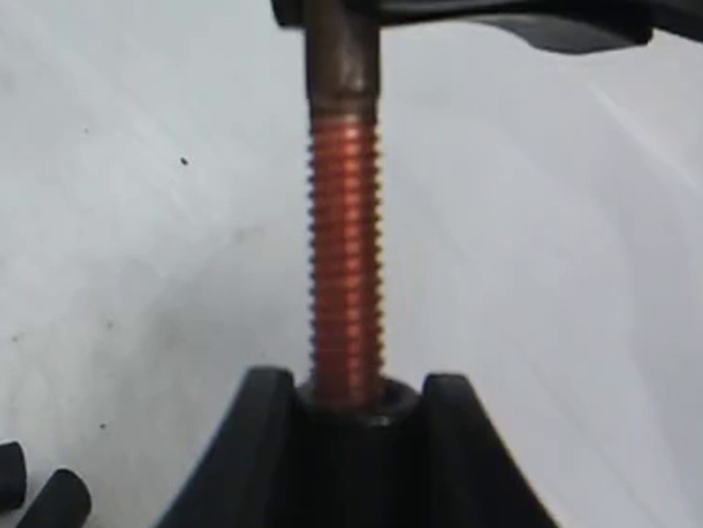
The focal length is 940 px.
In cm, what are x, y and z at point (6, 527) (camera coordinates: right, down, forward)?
(-9.5, 7.2, 26.9)

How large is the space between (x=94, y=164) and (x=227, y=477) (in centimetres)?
27.3

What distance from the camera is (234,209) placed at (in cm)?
36.9

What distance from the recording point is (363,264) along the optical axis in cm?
10.6

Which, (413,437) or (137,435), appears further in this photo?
(137,435)

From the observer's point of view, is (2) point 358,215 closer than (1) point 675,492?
Yes

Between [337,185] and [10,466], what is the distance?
0.193 m

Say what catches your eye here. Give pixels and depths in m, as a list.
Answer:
- copper-coloured bolt (346, 244): 0.105 m

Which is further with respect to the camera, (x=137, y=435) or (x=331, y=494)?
(x=137, y=435)

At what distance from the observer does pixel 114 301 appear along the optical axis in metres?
0.323

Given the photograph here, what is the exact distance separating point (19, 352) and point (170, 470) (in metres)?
0.060

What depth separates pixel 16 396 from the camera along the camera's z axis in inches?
11.48

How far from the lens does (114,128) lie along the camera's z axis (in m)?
0.361

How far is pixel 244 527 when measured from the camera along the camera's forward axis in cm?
8.8

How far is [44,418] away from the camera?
292 millimetres

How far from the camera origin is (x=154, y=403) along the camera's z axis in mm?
310

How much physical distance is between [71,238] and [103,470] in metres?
0.082

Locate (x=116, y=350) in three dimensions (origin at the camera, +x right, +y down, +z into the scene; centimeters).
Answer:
(-7.7, 2.8, 31.4)
